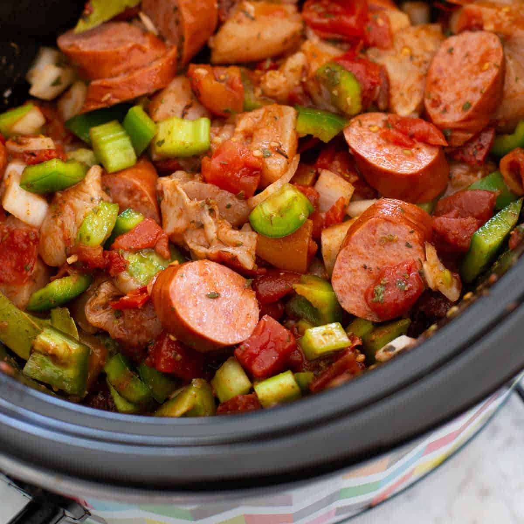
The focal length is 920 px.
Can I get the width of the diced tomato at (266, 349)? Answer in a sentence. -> From the image, the width of the diced tomato at (266, 349) is estimated at 0.017m.
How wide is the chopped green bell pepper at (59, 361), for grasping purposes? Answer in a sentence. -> The width of the chopped green bell pepper at (59, 361) is 0.016m.
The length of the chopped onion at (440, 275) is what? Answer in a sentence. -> The length of the chopped onion at (440, 275) is about 0.019m.
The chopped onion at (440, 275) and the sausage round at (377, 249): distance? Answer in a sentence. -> The distance from the chopped onion at (440, 275) to the sausage round at (377, 249) is 0.020m.
